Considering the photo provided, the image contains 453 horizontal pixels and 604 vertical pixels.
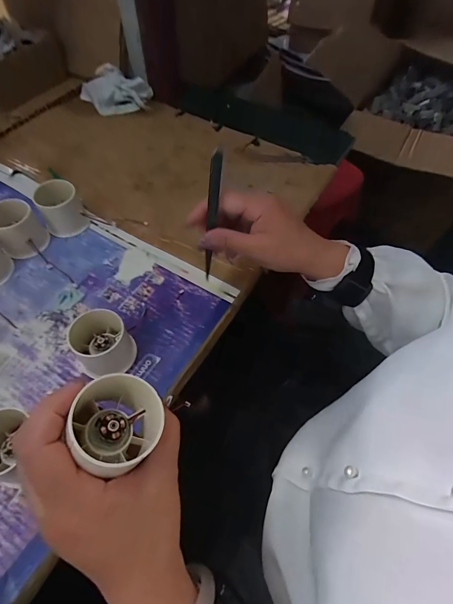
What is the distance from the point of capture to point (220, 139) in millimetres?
556

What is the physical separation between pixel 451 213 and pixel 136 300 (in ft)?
5.077

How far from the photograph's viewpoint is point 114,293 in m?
0.380

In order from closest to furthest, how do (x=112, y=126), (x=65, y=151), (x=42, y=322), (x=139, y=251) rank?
(x=42, y=322)
(x=139, y=251)
(x=65, y=151)
(x=112, y=126)

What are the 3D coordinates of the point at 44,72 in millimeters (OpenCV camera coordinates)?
(-370, -467, 651)

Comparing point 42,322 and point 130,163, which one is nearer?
point 42,322

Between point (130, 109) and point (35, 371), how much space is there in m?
0.513

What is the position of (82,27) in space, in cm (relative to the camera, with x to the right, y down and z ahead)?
(-26.2, -50.0, 58.1)

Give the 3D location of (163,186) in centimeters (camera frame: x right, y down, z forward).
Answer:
(-9.6, -17.6, 48.7)

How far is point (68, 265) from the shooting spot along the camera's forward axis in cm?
39.8

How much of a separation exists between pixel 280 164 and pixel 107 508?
513mm

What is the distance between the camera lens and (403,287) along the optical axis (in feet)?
1.064

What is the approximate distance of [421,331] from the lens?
34.4cm

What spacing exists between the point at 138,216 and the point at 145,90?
0.316 meters

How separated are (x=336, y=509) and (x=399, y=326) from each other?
20.5 centimetres

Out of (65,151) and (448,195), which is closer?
(65,151)

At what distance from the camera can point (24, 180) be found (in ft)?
1.554

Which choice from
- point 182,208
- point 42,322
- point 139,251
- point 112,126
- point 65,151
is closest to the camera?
point 42,322

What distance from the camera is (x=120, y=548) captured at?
17.0cm

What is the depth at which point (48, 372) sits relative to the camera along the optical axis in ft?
1.069

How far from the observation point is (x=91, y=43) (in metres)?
0.598

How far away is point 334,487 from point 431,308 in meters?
0.209

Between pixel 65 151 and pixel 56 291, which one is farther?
pixel 65 151
